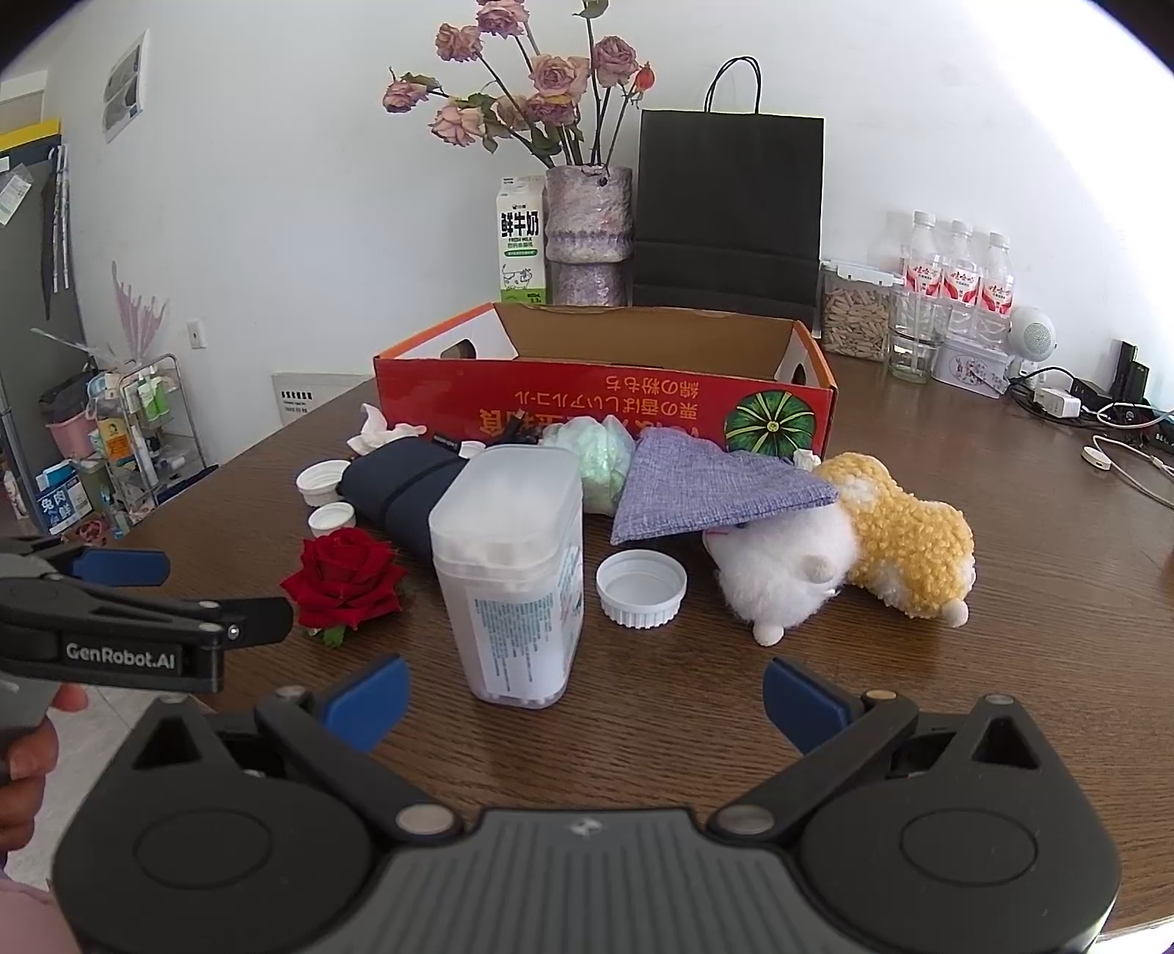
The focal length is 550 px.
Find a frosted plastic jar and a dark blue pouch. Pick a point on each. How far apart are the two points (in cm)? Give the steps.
Frosted plastic jar: at (513, 573), depth ≈ 16.8 cm
Dark blue pouch: at (400, 487), depth ≈ 29.7 cm
Offset across the image ≈ 9.2 cm
Depth offset = 29.7 − 16.8 = 12.9 cm
Total distance = √(offset across the image² + depth offset²) = √(9.2² + 12.9²) = 15.8 cm
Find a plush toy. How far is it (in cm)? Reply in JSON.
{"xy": [843, 551], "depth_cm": 22.4}
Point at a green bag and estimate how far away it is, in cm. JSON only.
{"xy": [599, 458], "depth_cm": 29.0}
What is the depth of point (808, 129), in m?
0.507
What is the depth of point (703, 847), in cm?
5.1
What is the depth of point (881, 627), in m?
0.237
